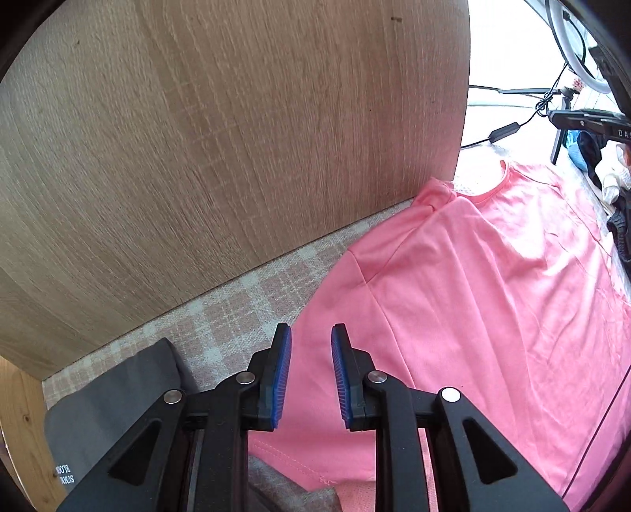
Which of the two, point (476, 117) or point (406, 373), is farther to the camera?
point (476, 117)

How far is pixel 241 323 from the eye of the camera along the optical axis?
0.16 meters

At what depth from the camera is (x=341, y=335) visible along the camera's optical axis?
4.02 inches

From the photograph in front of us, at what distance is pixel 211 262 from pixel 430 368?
0.555 feet

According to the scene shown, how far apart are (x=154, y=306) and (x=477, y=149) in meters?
0.39

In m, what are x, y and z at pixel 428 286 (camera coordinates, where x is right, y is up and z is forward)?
(0.082, -0.013, 0.159)

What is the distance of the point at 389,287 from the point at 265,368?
107 millimetres

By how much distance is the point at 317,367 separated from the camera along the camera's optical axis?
142mm

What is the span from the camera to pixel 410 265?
16.6cm

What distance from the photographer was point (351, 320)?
15.3 cm

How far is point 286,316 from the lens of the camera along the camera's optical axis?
0.523ft

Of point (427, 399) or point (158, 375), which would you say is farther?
point (158, 375)

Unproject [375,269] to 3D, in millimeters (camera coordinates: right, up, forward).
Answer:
(43, -1, 166)

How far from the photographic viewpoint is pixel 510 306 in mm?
141

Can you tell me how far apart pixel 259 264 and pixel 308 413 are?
11.0 cm

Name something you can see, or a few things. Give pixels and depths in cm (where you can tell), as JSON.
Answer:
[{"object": "checked cover", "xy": [245, 299], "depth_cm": 16.7}, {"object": "wooden panel", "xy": [237, 138]}]

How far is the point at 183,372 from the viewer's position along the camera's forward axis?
14.1 centimetres

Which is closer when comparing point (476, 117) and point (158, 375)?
point (158, 375)
